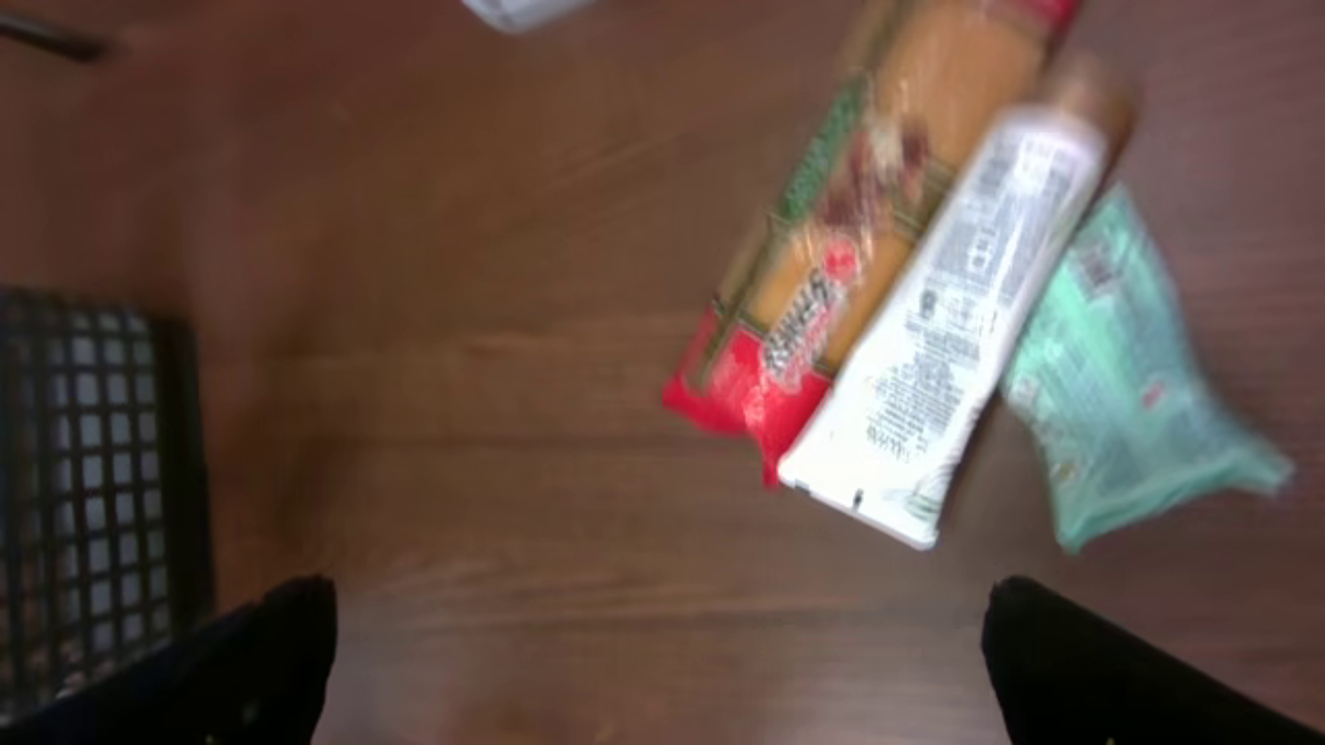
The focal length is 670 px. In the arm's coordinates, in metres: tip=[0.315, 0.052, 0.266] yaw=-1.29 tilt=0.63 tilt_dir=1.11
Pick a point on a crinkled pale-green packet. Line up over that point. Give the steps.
Crinkled pale-green packet: pixel (1147, 445)
Where the gripper would land: (907, 439)
Error right in the image ≈ 0.091 m
Error up in the image ≈ 0.001 m
Image right, in the arm's axes = (cos(yaw), sin(yaw)) = (cos(-1.29), sin(-1.29)) = (0.277, -0.961)
Image up, in the arm's axes = (-sin(yaw), cos(yaw)) = (0.961, 0.277)
Move = error right · image right + error up · image up = 0.091 · (0.277, -0.961) + 0.001 · (0.961, 0.277) = (0.026, -0.087) m
New position = tip + move = (0.315, 0.052) + (0.026, -0.087) = (0.341, -0.035) m
Distance to move = √(0.026² + (-0.087)²) = 0.091 m
Lined up already (within 0.02 m)? 0.091 ≥ 0.02, so no
